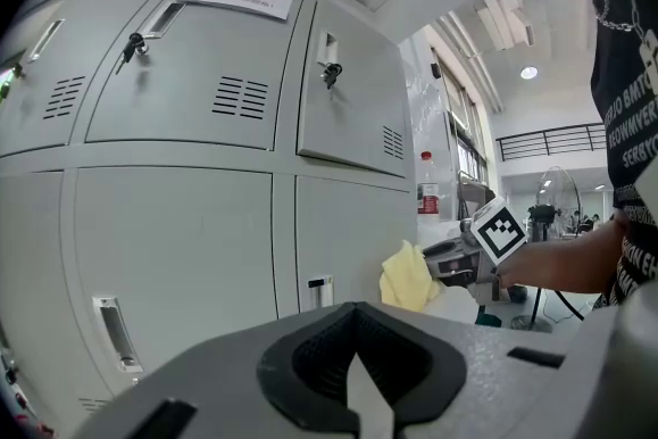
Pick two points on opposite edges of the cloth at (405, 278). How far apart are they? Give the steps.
Physical size ≈ 9.3 cm
Edges: (386, 260), (428, 300)
Size in pixels = √((428 − 386)² + (300 − 260)²) = 58 px
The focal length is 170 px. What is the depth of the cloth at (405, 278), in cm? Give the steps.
Depth = focal length × physical size ÷ size in pixels = 170 × 9.3 ÷ 58 = 27.3 cm
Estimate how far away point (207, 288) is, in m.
0.16
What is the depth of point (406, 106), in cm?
39.4
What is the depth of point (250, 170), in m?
0.19
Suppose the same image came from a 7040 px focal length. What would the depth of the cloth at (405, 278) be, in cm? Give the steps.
Depth = focal length × physical size ÷ size in pixels = 7040 × 9.3 ÷ 58 = 1128.8 cm
